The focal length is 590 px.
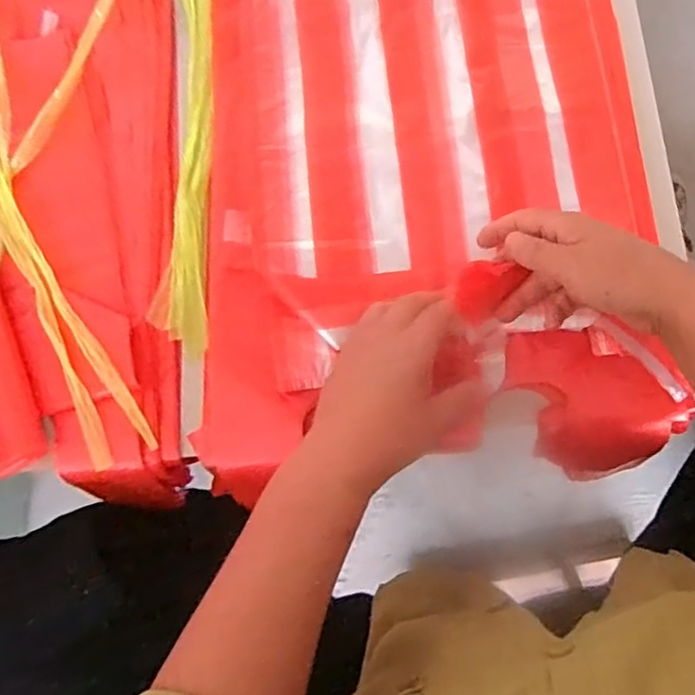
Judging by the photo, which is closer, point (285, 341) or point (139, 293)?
point (285, 341)

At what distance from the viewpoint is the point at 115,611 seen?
568 millimetres

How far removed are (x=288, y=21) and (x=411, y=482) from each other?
627mm

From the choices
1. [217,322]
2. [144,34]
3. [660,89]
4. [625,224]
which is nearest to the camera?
[625,224]

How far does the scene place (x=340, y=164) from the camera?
1.636 feet

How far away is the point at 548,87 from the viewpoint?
45.5cm

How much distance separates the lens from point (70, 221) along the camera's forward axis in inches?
21.24

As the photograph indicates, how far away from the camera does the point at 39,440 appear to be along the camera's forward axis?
520 mm

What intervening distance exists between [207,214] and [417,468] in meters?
0.514

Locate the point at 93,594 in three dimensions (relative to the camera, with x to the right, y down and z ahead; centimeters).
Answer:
(-19.9, 19.8, 56.3)

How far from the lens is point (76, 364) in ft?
1.685

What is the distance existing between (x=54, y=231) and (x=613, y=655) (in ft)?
1.676

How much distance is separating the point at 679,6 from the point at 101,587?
1132 millimetres

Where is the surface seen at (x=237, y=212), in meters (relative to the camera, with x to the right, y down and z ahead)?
(-0.086, -0.116, 0.510)

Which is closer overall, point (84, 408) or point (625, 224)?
point (625, 224)

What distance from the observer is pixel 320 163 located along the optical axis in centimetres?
50.2

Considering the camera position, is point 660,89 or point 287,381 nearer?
point 287,381

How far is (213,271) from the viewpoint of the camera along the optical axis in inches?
20.22

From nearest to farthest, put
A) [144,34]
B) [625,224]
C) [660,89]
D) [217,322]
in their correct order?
1. [625,224]
2. [217,322]
3. [144,34]
4. [660,89]

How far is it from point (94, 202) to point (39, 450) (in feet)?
0.671

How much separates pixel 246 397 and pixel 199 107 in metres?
0.274

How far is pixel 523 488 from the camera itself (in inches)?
34.35

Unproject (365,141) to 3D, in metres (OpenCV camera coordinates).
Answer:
(0.018, -0.178, 0.496)
